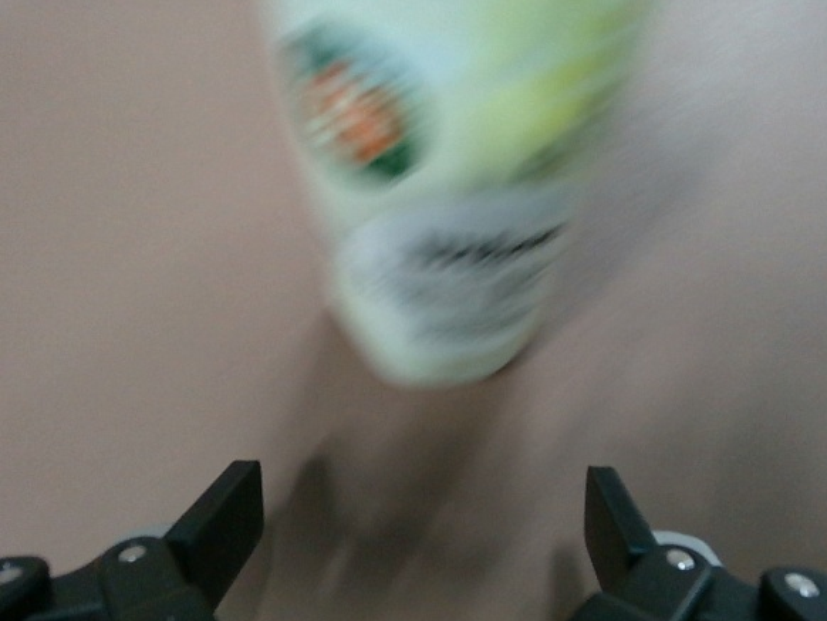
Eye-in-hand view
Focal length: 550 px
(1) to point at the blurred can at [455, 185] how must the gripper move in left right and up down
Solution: right 1.0 cm; up 8.7 cm
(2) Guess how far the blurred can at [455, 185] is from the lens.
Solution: roughly 10.1 cm
